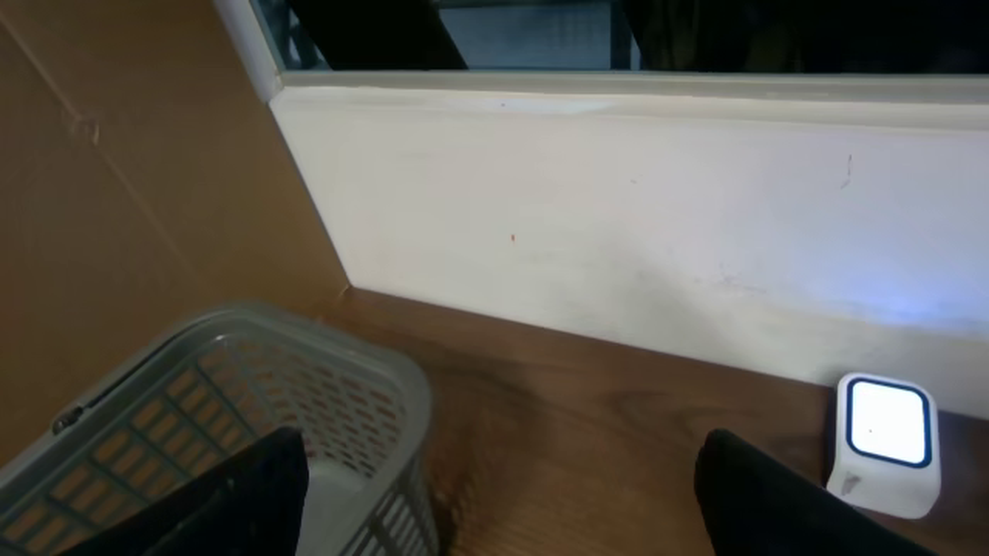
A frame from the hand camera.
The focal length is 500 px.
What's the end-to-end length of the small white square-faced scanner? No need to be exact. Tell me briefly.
5 inches or so.
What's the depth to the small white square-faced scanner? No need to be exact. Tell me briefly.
Maybe 20 inches.
